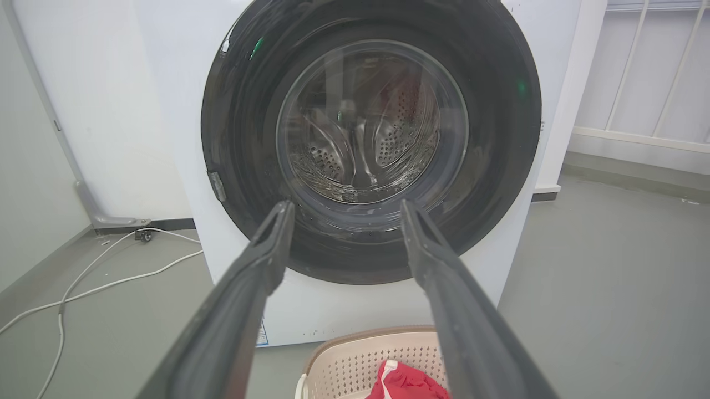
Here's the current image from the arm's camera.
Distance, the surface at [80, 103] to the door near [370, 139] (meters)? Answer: The distance is about 1.040 meters.
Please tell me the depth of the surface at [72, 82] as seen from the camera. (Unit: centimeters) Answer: 83.9 centimeters from the camera.
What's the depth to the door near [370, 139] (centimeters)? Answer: 48.3 centimeters, roughly.
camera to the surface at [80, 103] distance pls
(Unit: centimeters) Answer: Maybe 87.1 centimeters.
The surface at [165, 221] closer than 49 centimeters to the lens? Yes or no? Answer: no
